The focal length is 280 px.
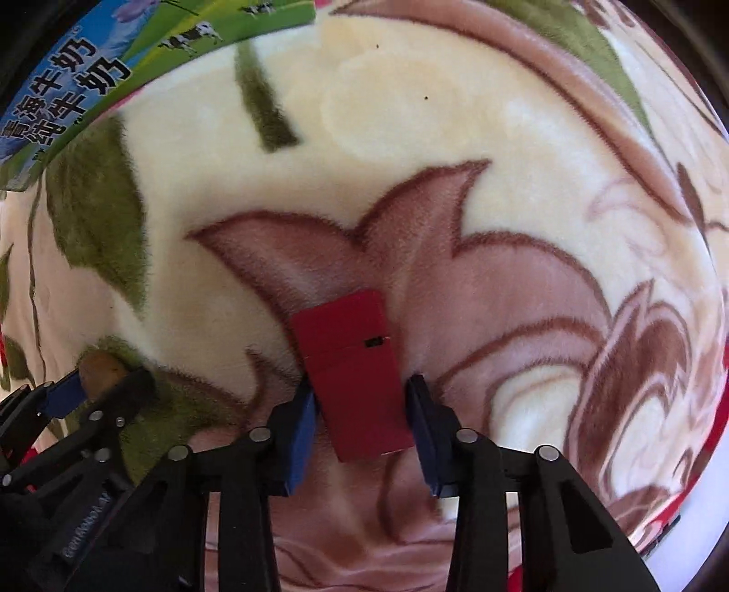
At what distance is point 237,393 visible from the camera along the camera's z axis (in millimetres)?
104

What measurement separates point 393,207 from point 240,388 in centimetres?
9.1

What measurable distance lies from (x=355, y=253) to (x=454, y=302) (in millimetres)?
39

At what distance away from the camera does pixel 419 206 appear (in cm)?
9.3

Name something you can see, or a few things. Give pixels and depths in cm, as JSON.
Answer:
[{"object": "red block", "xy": [353, 373], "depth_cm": 9.1}]

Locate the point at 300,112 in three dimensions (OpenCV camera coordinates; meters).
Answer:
(-0.024, -0.077, 0.089)

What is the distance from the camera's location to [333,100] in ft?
0.288

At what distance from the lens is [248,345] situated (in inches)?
3.97

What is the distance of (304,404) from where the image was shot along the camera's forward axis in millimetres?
88

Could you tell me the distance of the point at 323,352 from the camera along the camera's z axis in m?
0.089

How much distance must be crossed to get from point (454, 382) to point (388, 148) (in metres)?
0.090

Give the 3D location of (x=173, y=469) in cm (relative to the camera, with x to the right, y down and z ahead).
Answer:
(-4.9, 4.2, 5.2)

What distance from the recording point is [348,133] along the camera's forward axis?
0.090 metres

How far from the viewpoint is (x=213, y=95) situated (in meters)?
0.087

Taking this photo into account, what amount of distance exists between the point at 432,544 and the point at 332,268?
0.152m
